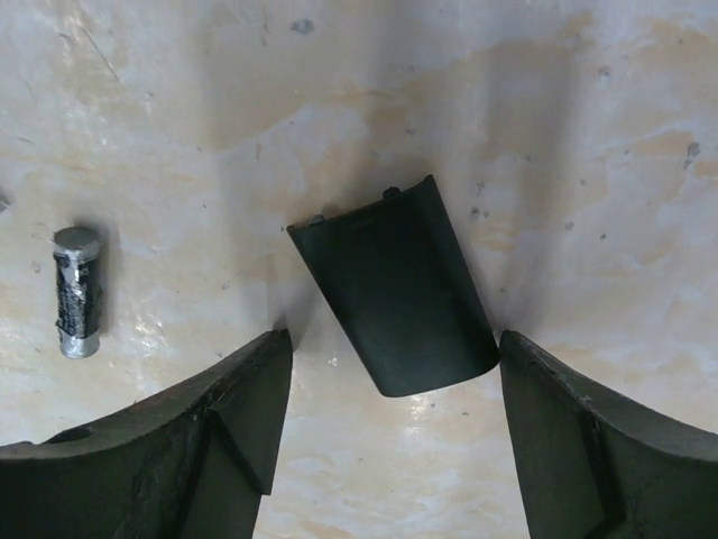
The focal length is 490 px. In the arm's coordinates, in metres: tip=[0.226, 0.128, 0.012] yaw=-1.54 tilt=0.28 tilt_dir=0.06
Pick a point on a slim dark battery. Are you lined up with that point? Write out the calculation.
Slim dark battery: pixel (77, 241)
Spot straight below the gripper: (391, 339)
Offset right in the picture: about -0.079 m
Offset up in the picture: about 0.037 m
Picture right, in the arm's axes = (cos(yaw), sin(yaw)) = (cos(-1.54), sin(-1.54)) = (0.031, -1.000)
Picture up, in the arm's axes = (-sin(yaw), cos(yaw)) = (1.000, 0.031)
Move = offset right * picture right + offset up * picture up = -0.079 * (0.031, -1.000) + 0.037 * (1.000, 0.031) = (0.035, 0.080) m
New position = tip + move = (0.226, 0.128) + (0.035, 0.080) = (0.261, 0.208) m
Distance to move = sqrt(0.035^2 + 0.080^2) = 0.087 m
Lined up (within 0.02 m)? 0.087 >= 0.02, so no
